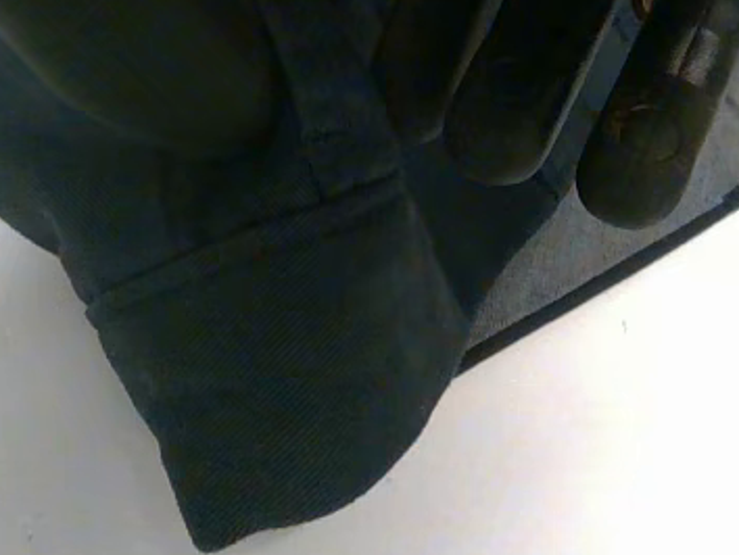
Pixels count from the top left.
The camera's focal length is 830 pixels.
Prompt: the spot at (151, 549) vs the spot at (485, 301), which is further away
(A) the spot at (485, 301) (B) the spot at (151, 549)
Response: A

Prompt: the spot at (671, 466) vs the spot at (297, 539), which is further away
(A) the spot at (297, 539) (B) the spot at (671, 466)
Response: B

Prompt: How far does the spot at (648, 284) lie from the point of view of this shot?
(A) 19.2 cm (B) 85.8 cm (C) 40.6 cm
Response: A

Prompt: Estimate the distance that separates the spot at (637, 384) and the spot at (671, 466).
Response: 1.8 cm

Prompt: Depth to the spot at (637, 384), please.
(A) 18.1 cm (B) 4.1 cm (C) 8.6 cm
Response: A

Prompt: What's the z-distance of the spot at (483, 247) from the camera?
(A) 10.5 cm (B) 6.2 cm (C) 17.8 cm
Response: C

